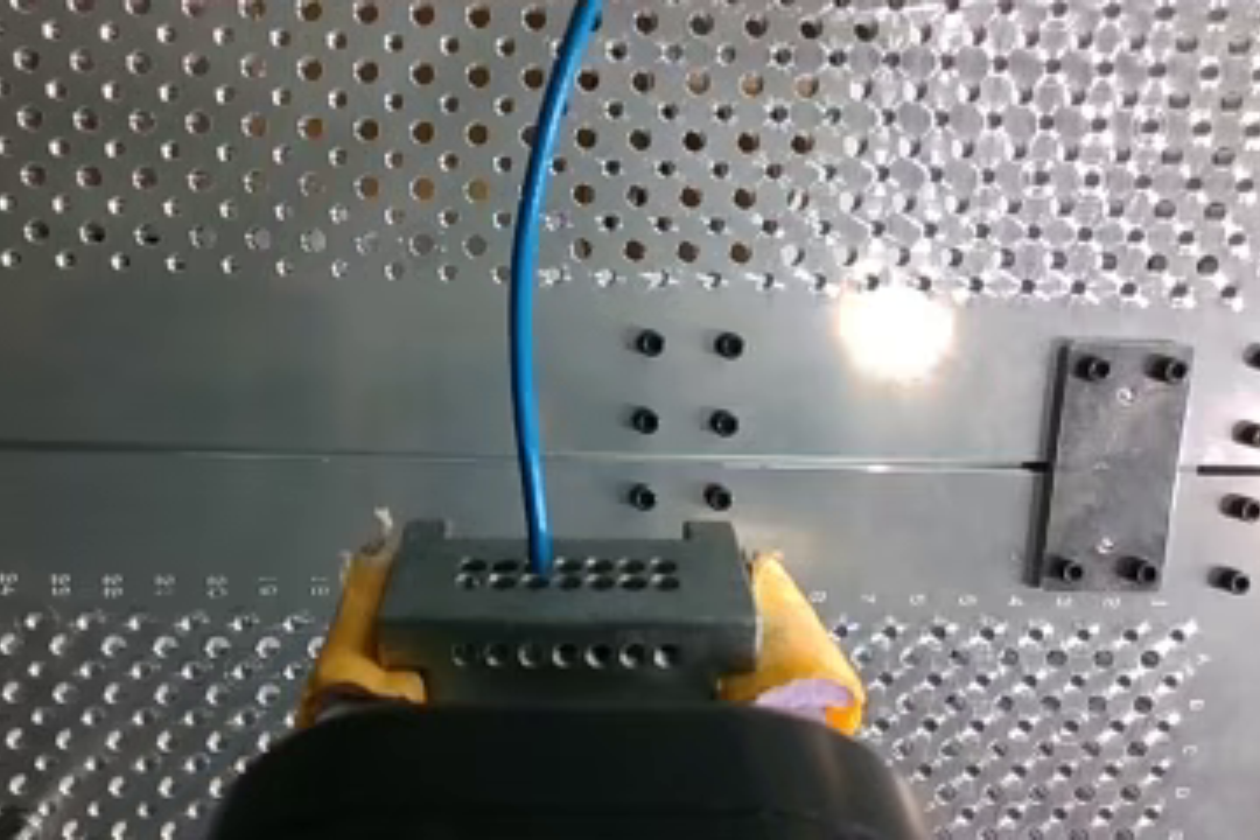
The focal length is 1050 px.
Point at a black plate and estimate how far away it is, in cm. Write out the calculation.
Pixel: (1118, 463)
Edge pixels: (1098, 589), (1127, 346)
Size in the image = √((1127 - 1098)² + (589 - 346)²) = 245 px
Real size ≈ 9.7 cm
Depth = focal length × real size / size in the image = 1050 × 9.7 / 245 = 41.6 cm
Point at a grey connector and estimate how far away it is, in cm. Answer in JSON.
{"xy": [568, 607], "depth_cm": 11.3}
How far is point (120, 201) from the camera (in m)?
0.388
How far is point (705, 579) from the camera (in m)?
0.118
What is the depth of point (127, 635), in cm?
41.8
